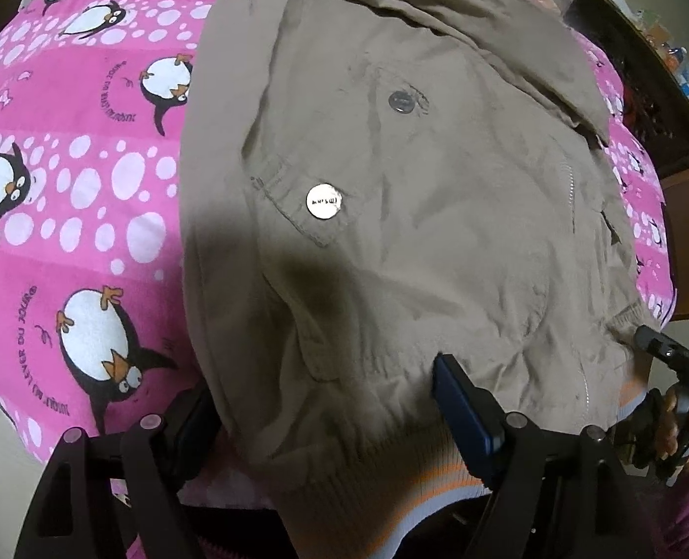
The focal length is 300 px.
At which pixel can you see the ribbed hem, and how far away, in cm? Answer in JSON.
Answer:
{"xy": [359, 493], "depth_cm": 9.1}

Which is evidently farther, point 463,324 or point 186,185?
point 463,324

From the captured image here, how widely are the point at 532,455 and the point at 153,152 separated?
0.177 metres

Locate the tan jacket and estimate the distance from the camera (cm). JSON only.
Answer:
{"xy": [399, 202], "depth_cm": 13.4}

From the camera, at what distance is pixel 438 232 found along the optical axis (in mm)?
135

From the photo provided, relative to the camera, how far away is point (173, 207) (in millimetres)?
112

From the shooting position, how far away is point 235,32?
111mm

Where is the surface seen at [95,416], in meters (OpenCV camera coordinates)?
(-0.099, 0.055, 0.081)

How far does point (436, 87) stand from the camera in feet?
0.523

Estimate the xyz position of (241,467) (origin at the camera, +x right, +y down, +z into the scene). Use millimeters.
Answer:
(-40, 75, 99)

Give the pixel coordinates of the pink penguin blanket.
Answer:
(63, 192)

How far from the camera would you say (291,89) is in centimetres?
13.3

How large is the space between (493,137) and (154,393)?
0.229m

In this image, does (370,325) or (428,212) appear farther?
(428,212)

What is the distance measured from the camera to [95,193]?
3.84 inches

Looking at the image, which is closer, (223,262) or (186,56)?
(223,262)

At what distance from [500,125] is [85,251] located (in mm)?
248

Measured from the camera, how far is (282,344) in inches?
4.07

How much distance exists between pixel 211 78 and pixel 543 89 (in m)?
0.281

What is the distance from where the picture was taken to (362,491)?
0.091m
